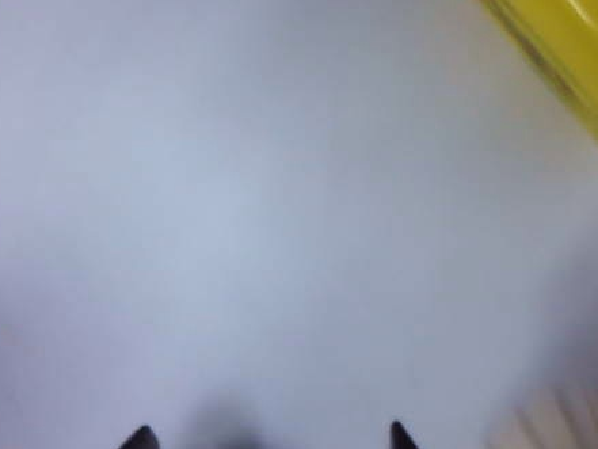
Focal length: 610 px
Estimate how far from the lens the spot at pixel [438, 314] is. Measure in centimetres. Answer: About 18.1cm from the camera.
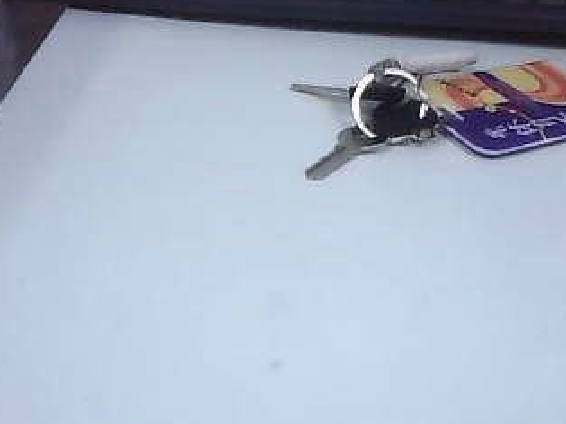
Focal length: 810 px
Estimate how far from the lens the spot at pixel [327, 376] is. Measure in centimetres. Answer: About 23.3cm from the camera.
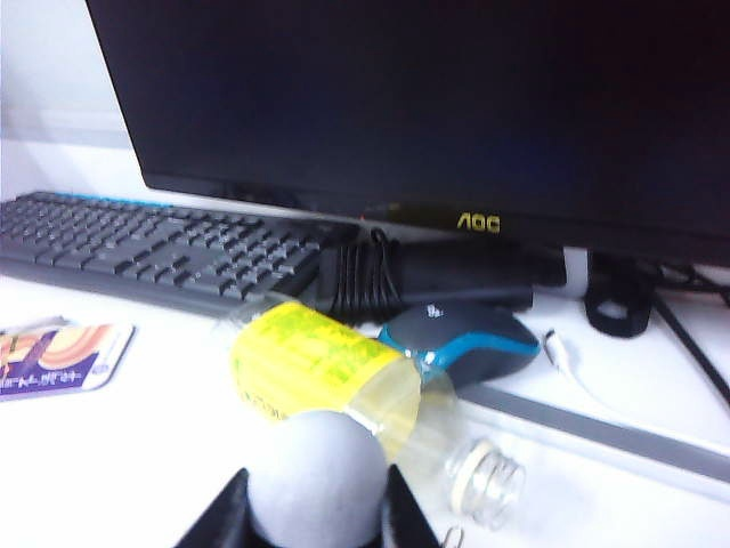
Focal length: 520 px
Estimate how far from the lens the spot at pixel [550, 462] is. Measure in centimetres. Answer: About 25.2cm from the camera.
